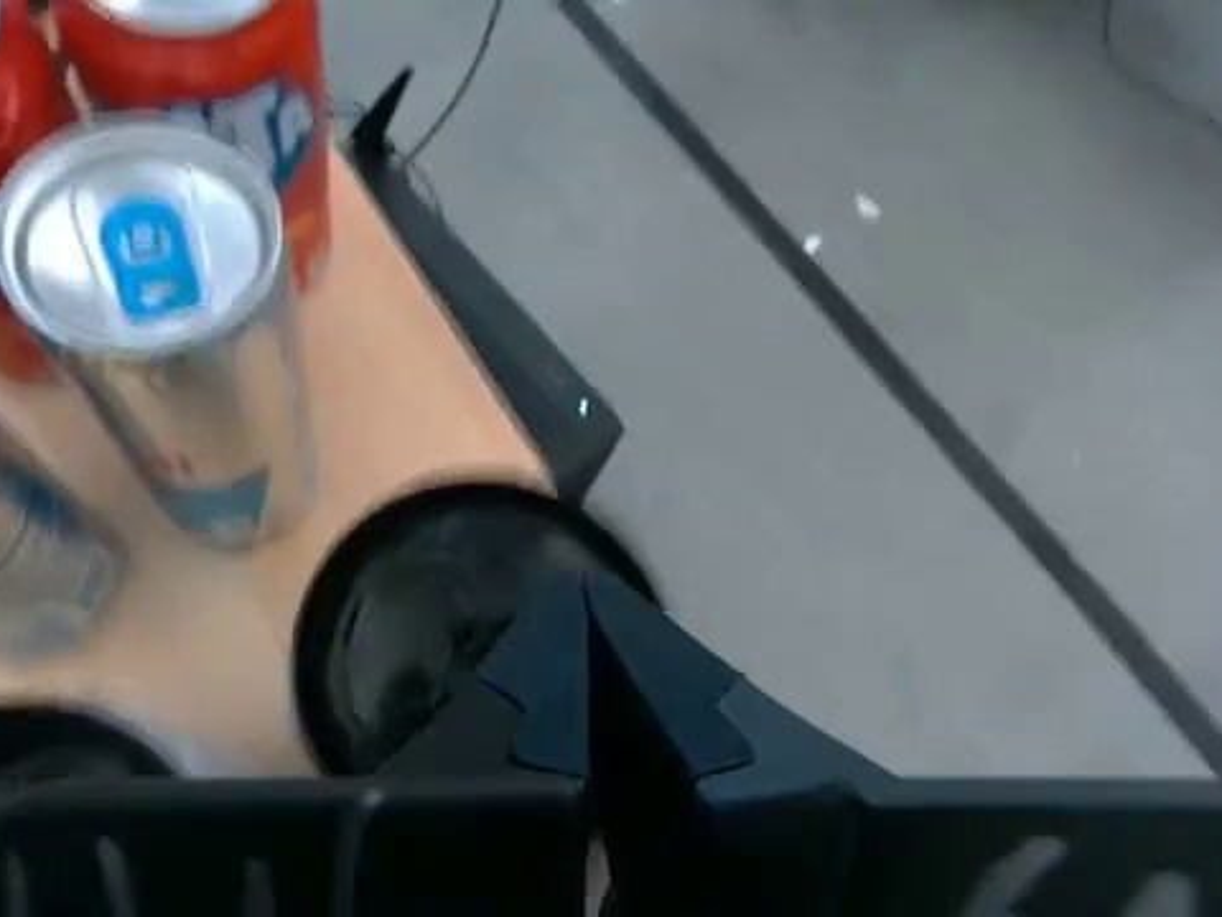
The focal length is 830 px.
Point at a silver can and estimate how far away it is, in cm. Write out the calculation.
Location: (141, 253)
Endpoints: (60, 357), (295, 310)
Apparent size = √((295 - 60)² + (357 - 310)²) = 240 px
True size ≈ 4.4 cm
Depth = focal length · true size / apparent size = 830 · 4.4 / 240 = 15.2 cm
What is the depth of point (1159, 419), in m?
1.623
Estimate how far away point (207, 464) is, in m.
0.199
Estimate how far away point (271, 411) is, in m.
0.190
